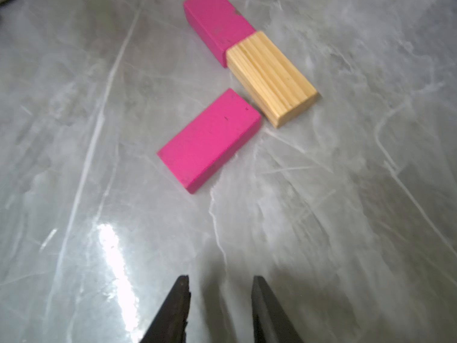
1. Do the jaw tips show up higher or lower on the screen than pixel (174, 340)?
higher
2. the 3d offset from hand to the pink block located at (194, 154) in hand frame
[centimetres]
left 1.6 cm, up 4.3 cm, forward 4.6 cm
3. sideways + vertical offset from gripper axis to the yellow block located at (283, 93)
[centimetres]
right 3.7 cm, up 7.2 cm
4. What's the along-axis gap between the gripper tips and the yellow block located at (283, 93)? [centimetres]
6.8 cm
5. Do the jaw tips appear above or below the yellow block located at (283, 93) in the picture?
below
